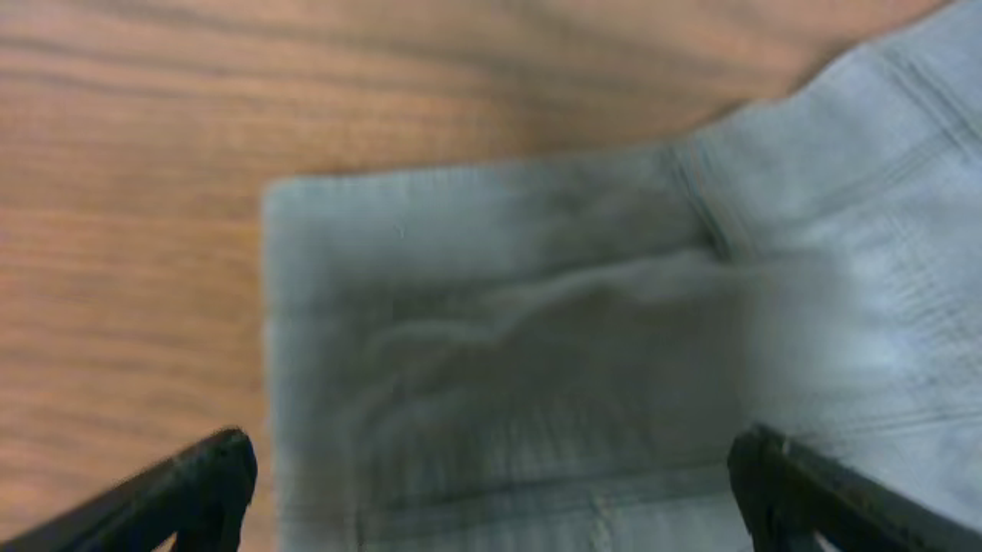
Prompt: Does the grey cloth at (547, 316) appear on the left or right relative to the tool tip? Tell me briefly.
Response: Horizontally, the grey cloth at (547, 316) is offset from the gripper to the right.

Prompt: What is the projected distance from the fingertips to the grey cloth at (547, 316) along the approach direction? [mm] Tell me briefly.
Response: The axial distance from the jaws to the grey cloth at (547, 316) is 61 mm.

